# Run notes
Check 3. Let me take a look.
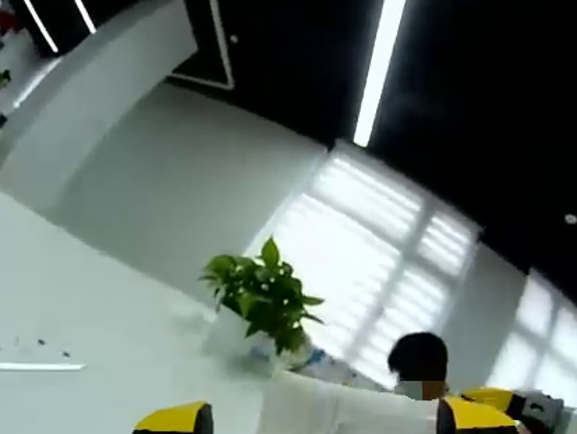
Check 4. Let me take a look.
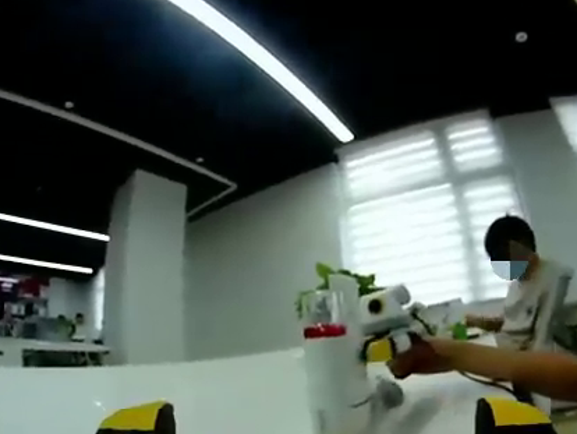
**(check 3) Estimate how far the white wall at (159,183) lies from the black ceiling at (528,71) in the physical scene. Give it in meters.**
~3.24 m.

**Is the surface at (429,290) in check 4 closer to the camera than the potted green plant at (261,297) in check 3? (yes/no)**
No.

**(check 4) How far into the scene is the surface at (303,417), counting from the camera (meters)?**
~0.33 m.

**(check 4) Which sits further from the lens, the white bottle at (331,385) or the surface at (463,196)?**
The surface at (463,196).

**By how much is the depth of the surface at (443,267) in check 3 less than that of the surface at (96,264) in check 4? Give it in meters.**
2.88 m.

